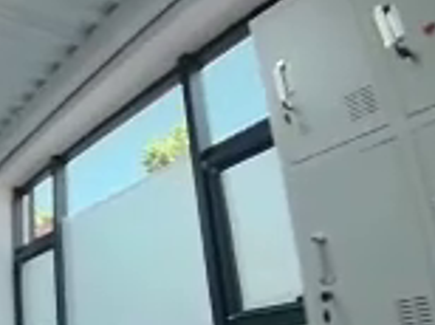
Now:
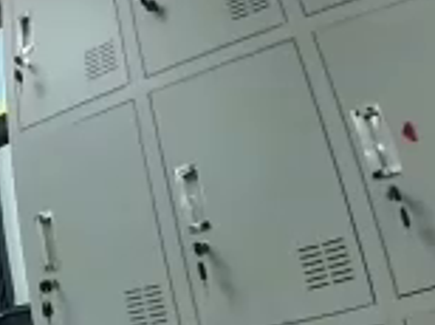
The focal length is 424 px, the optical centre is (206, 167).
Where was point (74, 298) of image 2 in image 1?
[348, 306]
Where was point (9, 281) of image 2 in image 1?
[239, 286]
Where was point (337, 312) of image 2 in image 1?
out of view
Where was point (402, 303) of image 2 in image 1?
out of view
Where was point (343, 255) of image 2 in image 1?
out of view
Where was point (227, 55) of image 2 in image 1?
out of view
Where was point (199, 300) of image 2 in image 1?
out of view
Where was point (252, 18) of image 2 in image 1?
out of view
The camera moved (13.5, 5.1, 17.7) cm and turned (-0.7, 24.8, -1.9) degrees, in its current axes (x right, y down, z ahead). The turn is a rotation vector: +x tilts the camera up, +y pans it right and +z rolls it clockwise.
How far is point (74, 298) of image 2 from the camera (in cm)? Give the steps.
Match in image 1: (348, 306)
Lens distortion: too large to triangulate
Estimated depth ≈ 69.8 cm
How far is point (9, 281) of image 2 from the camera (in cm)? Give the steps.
Match in image 1: (239, 286)
Lens distortion: too large to triangulate
Estimated depth ≈ 171.5 cm
